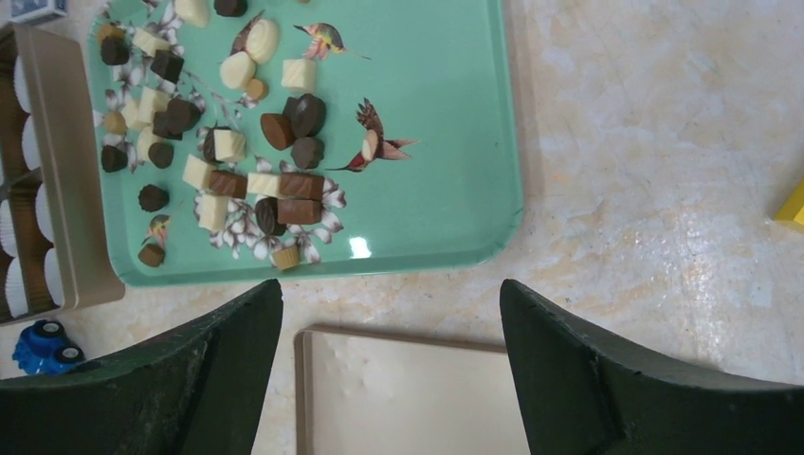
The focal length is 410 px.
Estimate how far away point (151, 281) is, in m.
0.440
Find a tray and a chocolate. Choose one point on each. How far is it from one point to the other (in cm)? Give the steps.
Tray: pixel (423, 212), depth ~ 31.7 cm
Chocolate: pixel (300, 185), depth ~ 34.2 cm
Gap in the image plane ~ 10.4 cm
Depth gap = 34.2 - 31.7 = 2.5 cm
Distance = sqrt(gap in the image plane**2 + depth gap**2) = sqrt(10.4**2 + 2.5**2) = 10.7 cm
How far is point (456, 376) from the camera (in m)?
0.316
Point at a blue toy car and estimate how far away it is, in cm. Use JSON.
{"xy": [48, 354], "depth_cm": 49.7}
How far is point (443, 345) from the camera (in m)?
0.316
